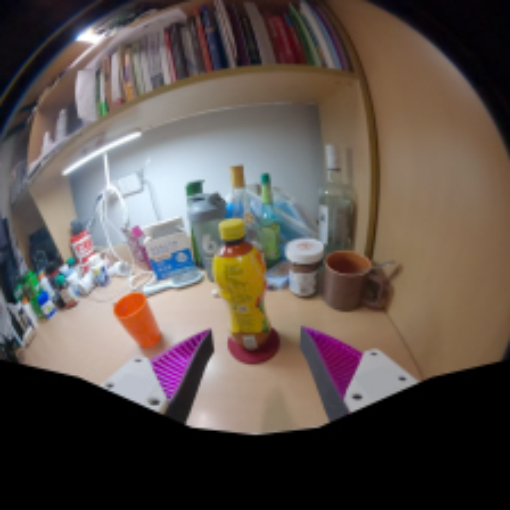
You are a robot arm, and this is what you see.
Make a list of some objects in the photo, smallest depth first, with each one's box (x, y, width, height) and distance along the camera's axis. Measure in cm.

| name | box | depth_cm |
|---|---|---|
| yellow bottle | [212, 219, 68, 145] | 21.5 |
| brown mug | [323, 250, 66, 62] | 33.6 |
| orange plastic cup | [114, 291, 48, 57] | 34.1 |
| clear glass bottle | [319, 146, 36, 109] | 39.5 |

